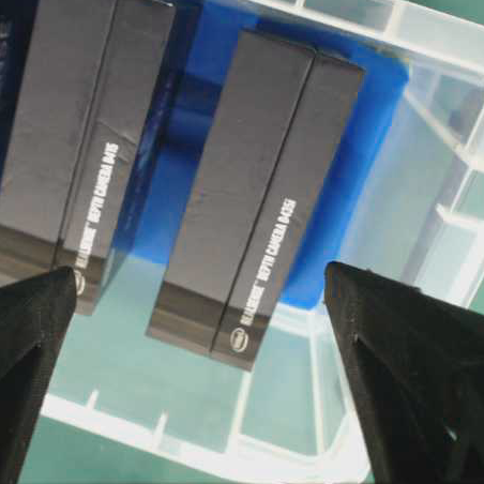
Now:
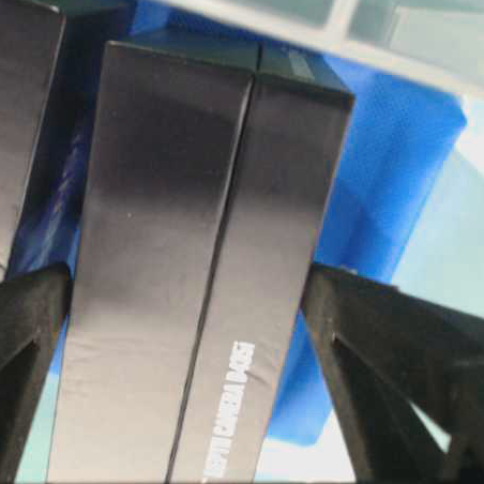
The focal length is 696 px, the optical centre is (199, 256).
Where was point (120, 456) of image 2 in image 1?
[195, 255]
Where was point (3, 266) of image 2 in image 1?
[136, 144]
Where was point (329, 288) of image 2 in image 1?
moved
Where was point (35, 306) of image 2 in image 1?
on the gripper
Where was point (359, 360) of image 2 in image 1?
on the gripper
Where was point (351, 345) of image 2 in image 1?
on the gripper
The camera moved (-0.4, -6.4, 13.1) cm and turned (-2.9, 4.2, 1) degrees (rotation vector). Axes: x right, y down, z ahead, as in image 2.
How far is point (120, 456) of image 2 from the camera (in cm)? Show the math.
In image 1: (195, 255)
Lens distortion: small
Corrected for the turn = (195, 255) rotated by (2.9, -4.2, -1) degrees = (143, 220)
Disparity in y = 220 − 456 = -236 px
Pixels from centre = 220 − 256 = -36 px
Depth = (focal length × move down − pixels from centre × move ahead) / disparity = (696 × (-6.4) − (-36) × 13.1) / (-236) = (-4454.4 − (-471.6)) / (-236) = -3982.8 / (-236) = 16.9 cm
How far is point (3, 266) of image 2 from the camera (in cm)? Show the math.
In image 1: (136, 144)
Lens distortion: small
Corrected for the turn = (136, 144) rotated by (2.9, -4.2, -1) degrees = (81, 108)
Disparity in y = 108 − 266 = -158 px
Pixels from centre = 108 − 256 = -148 px
Depth = (focal length × move down − pixels from centre × move ahead) / disparity = (696 × (-6.4) − (-148) × 13.1) / (-158) = (-4454.4 − (-1938.8)) / (-158) = -2515.6 / (-158) = 15.9 cm
